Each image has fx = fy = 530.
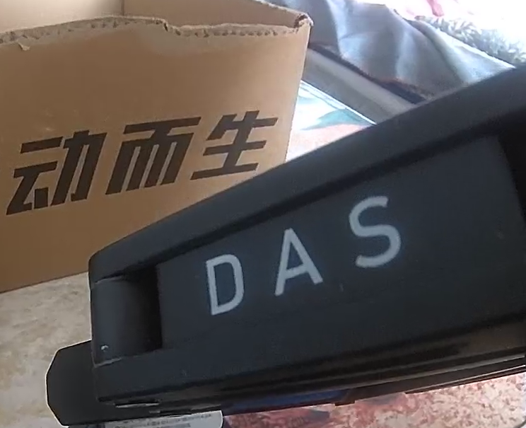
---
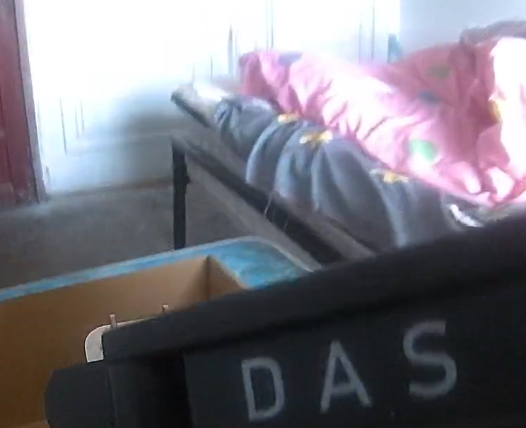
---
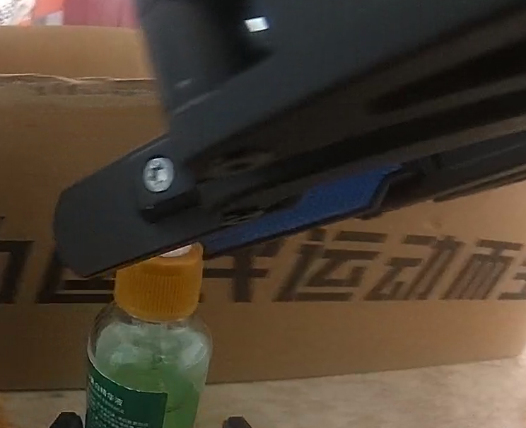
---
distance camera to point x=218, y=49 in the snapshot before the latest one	2086 mm.
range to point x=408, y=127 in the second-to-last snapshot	867 mm.
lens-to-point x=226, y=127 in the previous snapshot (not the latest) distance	1053 mm.
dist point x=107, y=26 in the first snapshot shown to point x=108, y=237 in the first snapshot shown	91 mm.
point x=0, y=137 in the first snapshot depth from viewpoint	165 mm.
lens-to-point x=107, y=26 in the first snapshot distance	166 mm.
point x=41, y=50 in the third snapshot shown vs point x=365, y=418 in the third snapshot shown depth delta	109 mm.
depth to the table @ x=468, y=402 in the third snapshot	218 mm.
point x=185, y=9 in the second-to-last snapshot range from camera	1965 mm.
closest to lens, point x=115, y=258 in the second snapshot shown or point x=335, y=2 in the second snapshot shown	Point x=115, y=258 in the second snapshot shown.
